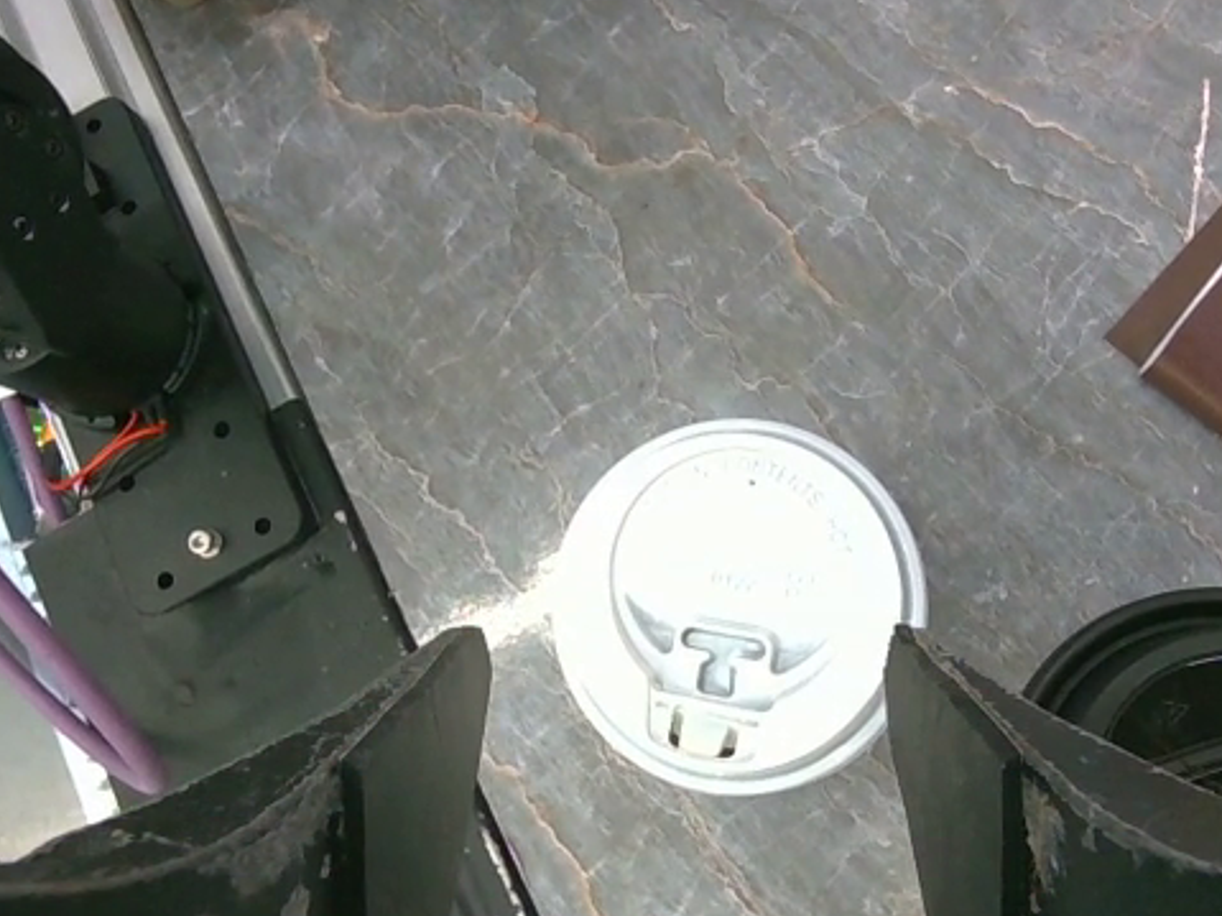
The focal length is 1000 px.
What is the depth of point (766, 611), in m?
0.23
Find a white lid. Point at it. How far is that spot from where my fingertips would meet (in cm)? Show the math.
Where the fingertips would meet: pixel (686, 652), depth: about 14.9 cm
White lid: pixel (741, 572), depth: about 22.9 cm
Forward = object depth - fingertip depth = 22.9 - 14.9 = 8.0 cm
Right of the fingertips: about 1.1 cm
Down from the fingertips: about -0.7 cm
Distance = sqrt(forward^2 + right^2 + down^2) = sqrt(8.0^2 + 1.1^2 + (-0.7)^2) = 8.1 cm
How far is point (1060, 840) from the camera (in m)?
0.08
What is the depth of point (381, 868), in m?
0.10
